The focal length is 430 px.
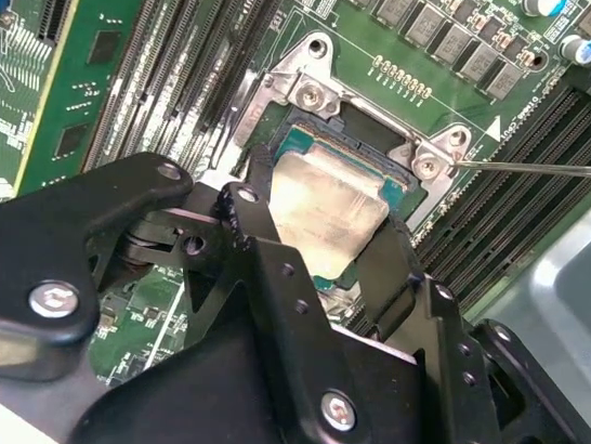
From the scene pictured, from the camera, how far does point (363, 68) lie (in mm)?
134

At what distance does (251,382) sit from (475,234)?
4.92 inches

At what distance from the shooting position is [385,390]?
0.261 feet

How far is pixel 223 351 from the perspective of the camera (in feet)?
0.227

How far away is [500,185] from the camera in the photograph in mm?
154

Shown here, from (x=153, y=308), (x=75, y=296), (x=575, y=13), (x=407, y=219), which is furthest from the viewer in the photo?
(x=153, y=308)

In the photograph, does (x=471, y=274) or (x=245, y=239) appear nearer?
(x=245, y=239)

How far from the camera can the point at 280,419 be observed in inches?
2.42

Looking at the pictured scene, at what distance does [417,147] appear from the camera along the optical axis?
0.472 ft

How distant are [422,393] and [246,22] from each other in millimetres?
109

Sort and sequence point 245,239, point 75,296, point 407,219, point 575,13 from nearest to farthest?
point 75,296, point 245,239, point 575,13, point 407,219

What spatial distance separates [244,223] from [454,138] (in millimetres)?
86

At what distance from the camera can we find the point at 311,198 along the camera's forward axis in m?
0.142

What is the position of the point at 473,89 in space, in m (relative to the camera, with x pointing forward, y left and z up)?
(0.137, -0.057, 0.042)

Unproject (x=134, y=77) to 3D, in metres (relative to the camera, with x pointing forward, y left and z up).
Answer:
(0.132, 0.049, 0.044)

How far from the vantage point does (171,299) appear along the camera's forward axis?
18.0cm

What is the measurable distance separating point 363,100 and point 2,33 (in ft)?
0.363

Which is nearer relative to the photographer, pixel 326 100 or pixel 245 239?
pixel 245 239

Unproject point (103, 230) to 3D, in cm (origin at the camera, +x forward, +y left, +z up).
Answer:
(7.9, 3.5, -0.2)

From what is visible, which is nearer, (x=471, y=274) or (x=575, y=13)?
(x=575, y=13)

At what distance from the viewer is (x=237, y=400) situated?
6.3 cm

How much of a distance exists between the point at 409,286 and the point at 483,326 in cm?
2.2
